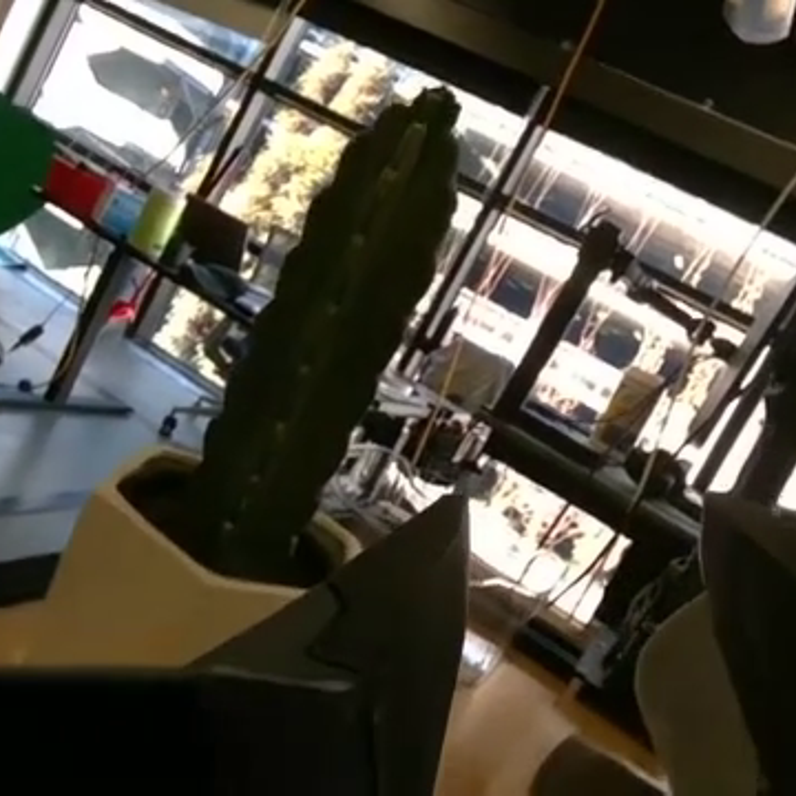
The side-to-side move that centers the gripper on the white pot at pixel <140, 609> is 168 mm to the left.
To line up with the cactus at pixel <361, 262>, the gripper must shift left.
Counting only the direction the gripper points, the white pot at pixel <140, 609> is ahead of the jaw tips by 161 mm.
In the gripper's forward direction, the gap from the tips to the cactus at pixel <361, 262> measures 230 mm.
